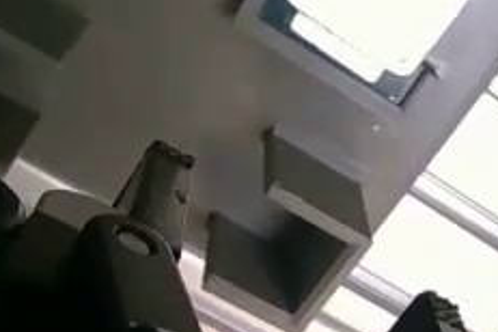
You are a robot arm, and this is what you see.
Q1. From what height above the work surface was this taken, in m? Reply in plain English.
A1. The camera is 0.242 m above the work surface.

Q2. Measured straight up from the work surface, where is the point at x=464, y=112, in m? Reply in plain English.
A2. The point at x=464, y=112 is 0.000 m above the work surface.

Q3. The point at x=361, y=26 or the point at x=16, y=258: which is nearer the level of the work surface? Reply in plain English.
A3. Of the point at x=361, y=26 and the point at x=16, y=258, the point at x=361, y=26 is lower.

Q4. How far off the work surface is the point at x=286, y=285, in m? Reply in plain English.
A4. Measured up from the work surface, the point at x=286, y=285 is at 0.028 m.

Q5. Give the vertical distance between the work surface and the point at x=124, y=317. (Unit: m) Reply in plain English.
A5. The point at x=124, y=317 is 0.165 m above the work surface.

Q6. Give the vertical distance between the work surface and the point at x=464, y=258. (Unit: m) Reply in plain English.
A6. The point at x=464, y=258 is 0.000 m above the work surface.

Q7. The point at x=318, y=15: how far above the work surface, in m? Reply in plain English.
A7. Measured up from the work surface, the point at x=318, y=15 is at 0.017 m.

